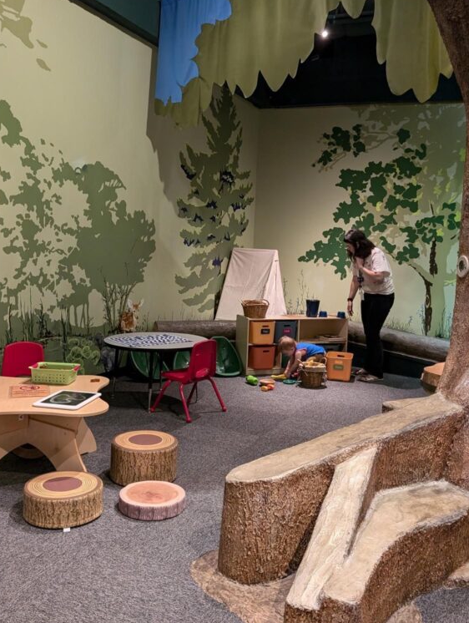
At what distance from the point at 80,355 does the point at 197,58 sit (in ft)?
9.72

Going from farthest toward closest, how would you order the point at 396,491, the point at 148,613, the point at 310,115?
1. the point at 310,115
2. the point at 396,491
3. the point at 148,613

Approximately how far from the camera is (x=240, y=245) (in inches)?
308

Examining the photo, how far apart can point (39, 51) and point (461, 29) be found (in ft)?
11.0

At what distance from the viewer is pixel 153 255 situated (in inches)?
246

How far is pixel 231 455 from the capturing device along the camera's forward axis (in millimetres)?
3818

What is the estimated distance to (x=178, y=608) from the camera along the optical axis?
220 centimetres

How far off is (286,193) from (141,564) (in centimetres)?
605

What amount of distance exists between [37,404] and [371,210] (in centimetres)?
543

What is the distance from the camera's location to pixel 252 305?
6.24 m

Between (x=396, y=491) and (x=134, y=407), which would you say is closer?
(x=396, y=491)

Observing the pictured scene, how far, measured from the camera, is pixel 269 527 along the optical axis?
2306 millimetres

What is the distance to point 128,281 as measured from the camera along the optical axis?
5.91 m

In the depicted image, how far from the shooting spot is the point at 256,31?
4722 mm

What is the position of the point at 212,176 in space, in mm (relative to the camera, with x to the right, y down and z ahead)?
(-273, -1664, 7079)

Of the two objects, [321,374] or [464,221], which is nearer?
[464,221]

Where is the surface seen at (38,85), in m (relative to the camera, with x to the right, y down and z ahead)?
(-1.59, -1.83, 4.62)

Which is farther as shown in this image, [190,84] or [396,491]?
[190,84]

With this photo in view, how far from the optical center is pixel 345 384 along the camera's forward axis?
6111 millimetres

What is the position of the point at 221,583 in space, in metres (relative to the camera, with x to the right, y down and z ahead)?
(-0.05, 1.09, 2.36)

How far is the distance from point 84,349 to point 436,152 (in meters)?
4.66

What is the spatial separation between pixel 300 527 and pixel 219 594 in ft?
1.32

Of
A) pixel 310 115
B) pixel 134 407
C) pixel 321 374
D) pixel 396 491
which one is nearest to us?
pixel 396 491
